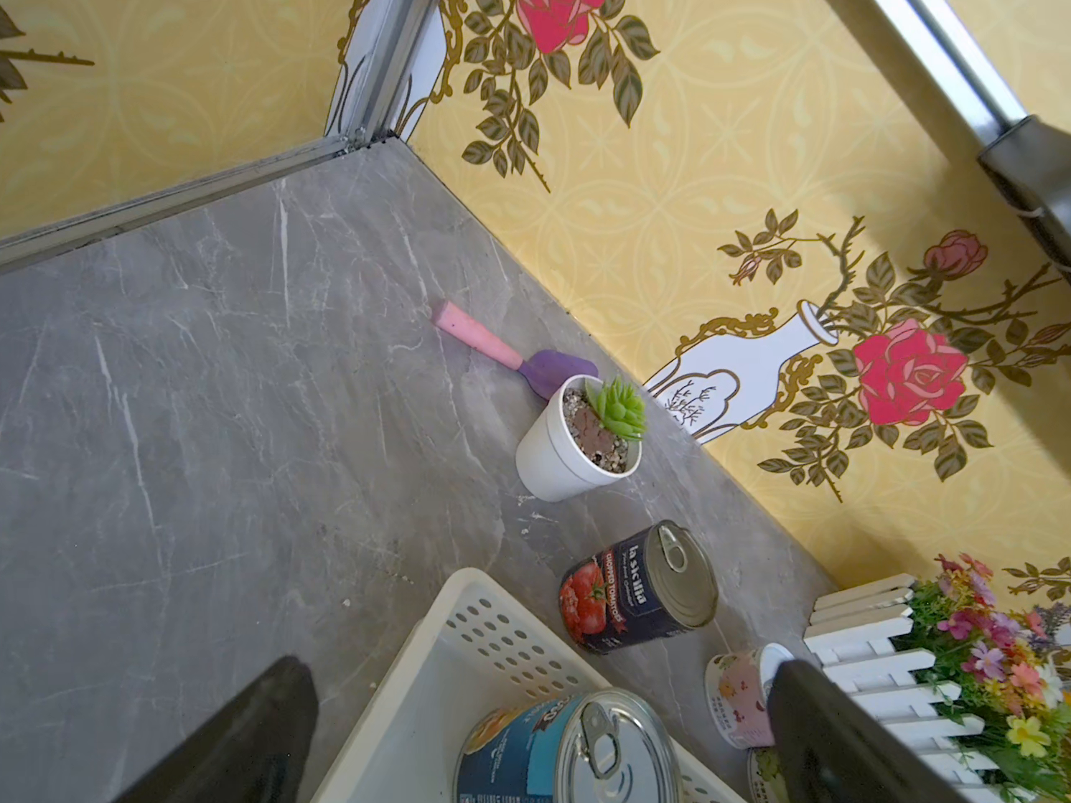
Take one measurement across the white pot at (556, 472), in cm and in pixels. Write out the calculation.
Real size ≈ 7.4 cm
Opposite edges: (545, 407), (596, 486)
Size in pixels = √((596 - 545)² + (486 - 407)²) = 94 px
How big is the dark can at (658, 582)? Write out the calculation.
Real size ≈ 12.5 cm
Opposite edges: (563, 618), (710, 563)
Size in pixels = √((710 - 563)² + (618 - 563)²) = 157 px
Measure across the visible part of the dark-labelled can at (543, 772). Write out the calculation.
Real size ≈ 13.0 cm
Opposite edges: (456, 772), (678, 772)
Size in pixels = 678 - 456 = 222 px
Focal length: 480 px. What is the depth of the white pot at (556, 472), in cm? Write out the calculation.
Distance = focal length · real size / size in pixels = 480 · 7.4 / 94 = 37.8 cm
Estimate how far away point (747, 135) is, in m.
0.476
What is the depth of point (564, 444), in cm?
38.3
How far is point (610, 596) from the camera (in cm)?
36.4
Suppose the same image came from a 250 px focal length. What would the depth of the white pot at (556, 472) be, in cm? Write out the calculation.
Distance = focal length · real size / size in pixels = 250 · 7.4 / 94 = 19.7 cm
